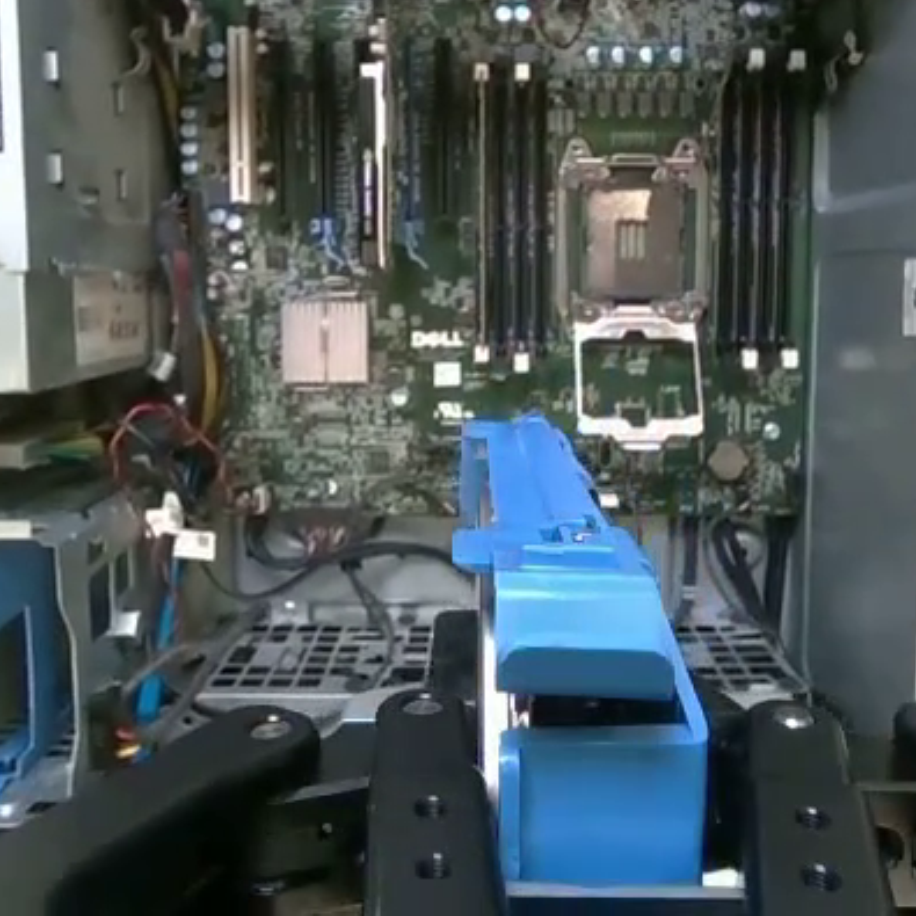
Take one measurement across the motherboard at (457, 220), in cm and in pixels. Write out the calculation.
Actual size ~ 30.7 cm
Edge pixels: (204, 227), (805, 211)
Apparent size = sqrt((805 - 204)**2 + (227 - 211)**2) = 601 px
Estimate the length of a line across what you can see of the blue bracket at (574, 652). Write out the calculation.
Actual size ~ 2.1 cm
Edge pixels: (495, 664), (674, 639)
Apparent size = sqrt((674 - 495)**2 + (664 - 639)**2) = 181 px
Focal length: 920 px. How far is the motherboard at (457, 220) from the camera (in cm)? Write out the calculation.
Distance = focal length * actual size / apparent size = 920 * 30.7 / 601 = 47.0 cm
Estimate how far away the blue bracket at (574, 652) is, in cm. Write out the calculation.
Distance = focal length * actual size / apparent size = 920 * 2.1 / 181 = 10.7 cm
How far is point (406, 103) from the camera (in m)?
0.466
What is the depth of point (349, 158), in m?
0.471
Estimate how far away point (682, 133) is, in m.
0.468
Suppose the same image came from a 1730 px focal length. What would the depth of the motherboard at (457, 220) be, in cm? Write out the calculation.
Distance = focal length * actual size / apparent size = 1730 * 30.7 / 601 = 88.4 cm
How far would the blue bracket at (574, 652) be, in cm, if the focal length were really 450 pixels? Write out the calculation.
Distance = focal length * actual size / apparent size = 450 * 2.1 / 181 = 5.2 cm
